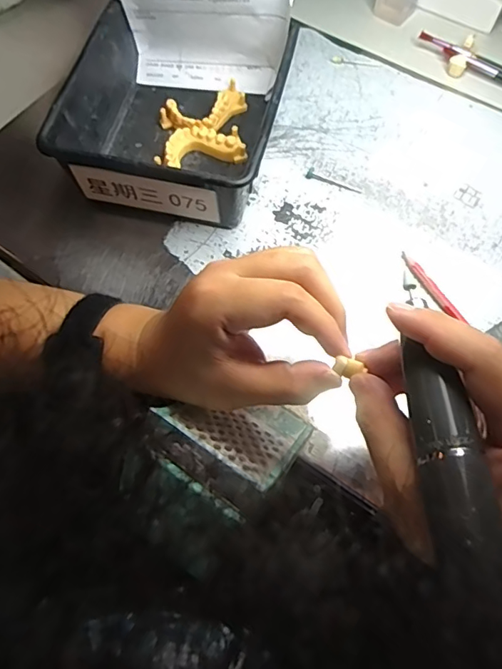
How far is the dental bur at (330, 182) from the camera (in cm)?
41.9
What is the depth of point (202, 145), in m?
0.413
